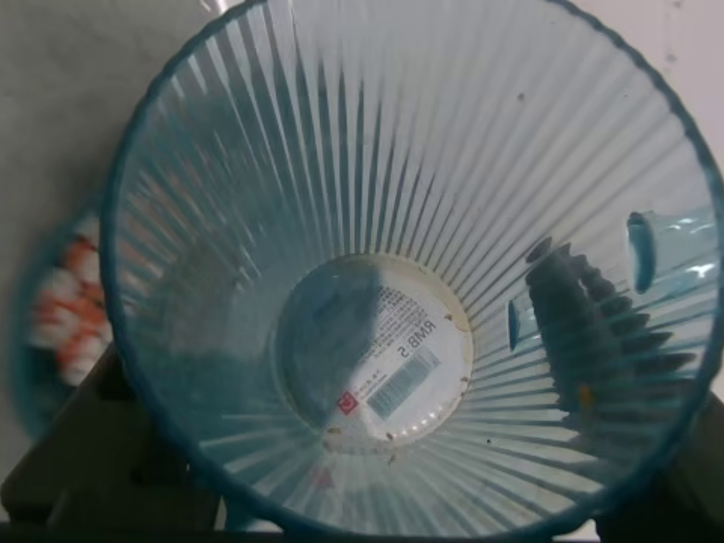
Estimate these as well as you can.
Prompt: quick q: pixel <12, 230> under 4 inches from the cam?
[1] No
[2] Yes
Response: 1

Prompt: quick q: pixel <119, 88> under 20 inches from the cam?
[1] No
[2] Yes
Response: 2

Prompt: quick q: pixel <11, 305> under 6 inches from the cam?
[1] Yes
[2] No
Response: 2

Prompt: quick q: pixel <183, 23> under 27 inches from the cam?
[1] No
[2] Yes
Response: 2

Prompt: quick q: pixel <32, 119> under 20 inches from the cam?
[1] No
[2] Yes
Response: 2

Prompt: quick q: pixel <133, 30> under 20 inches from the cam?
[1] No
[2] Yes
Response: 2

